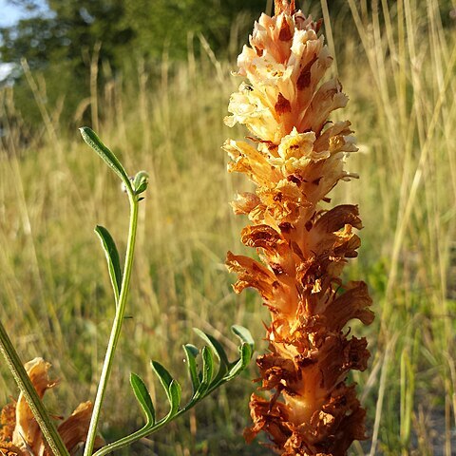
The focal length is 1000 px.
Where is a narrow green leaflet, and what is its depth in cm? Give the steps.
Pixel: (111, 258)
Edge pixels: (102, 226), (118, 300)
Apparent size = √((118 - 102)² + (300 - 226)²) = 76 px
Actual size ≈ 2.5 cm
Distance = focal length · actual size / apparent size = 1000 · 2.5 / 76 = 32.9 cm
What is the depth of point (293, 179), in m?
0.311
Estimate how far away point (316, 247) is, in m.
0.322
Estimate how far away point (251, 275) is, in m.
0.328
